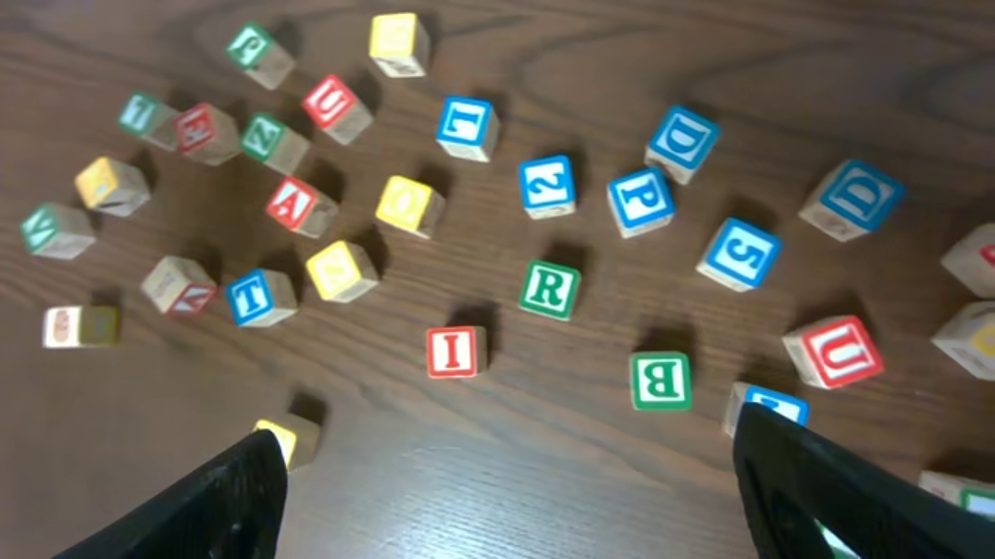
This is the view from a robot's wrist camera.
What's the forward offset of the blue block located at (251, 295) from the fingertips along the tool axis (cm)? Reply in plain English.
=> Projected onto the approach axis, the distance from the fingertips to the blue block located at (251, 295) comes to 22.8 centimetres.
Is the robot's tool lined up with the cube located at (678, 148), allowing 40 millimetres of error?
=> no
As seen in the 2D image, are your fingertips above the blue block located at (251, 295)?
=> No.
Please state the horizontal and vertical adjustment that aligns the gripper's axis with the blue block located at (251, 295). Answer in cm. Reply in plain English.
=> The in-plane displacement from the gripper axis to the blue block located at (251, 295) amounts to 16.3 centimetres left and 8.0 centimetres down.
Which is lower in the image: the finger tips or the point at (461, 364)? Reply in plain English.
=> In the image, the finger tips appear lower than the point at (461, 364).
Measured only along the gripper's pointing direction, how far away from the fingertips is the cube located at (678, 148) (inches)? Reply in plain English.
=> The along-axis distance from the fingertips to the cube located at (678, 148) works out to 8.7 inches.
